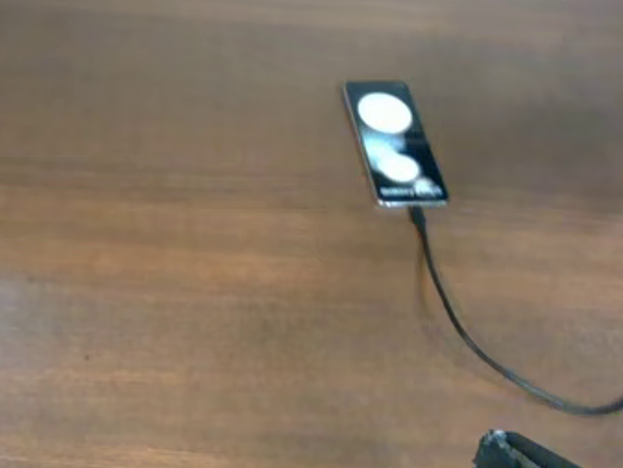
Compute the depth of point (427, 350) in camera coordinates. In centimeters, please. Approximately 50.5 cm.
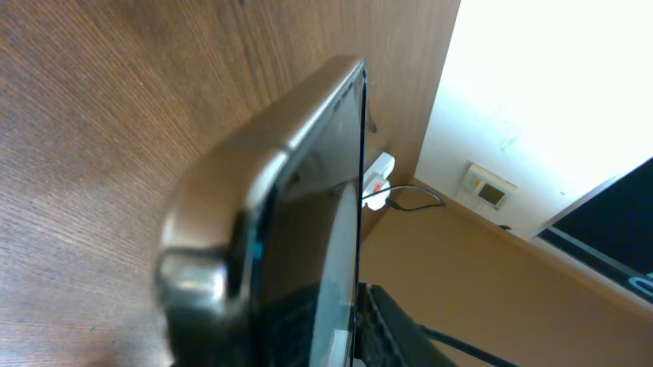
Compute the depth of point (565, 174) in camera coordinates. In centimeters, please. Approximately 67.7 cm.
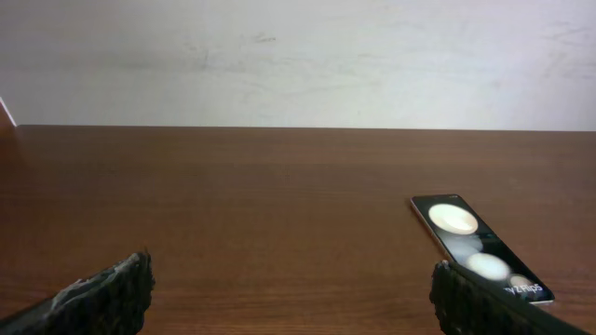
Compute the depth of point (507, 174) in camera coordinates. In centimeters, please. Approximately 48.3 cm.
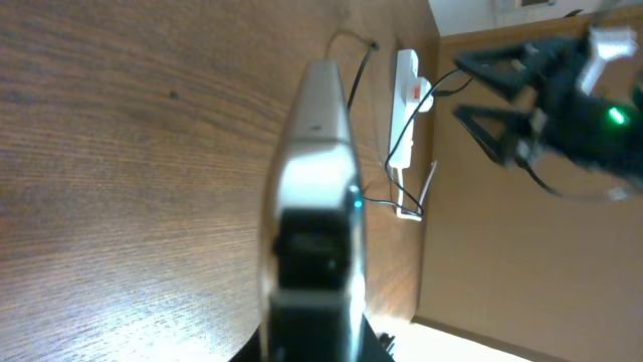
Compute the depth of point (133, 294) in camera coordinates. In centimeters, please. Approximately 17.9 cm.
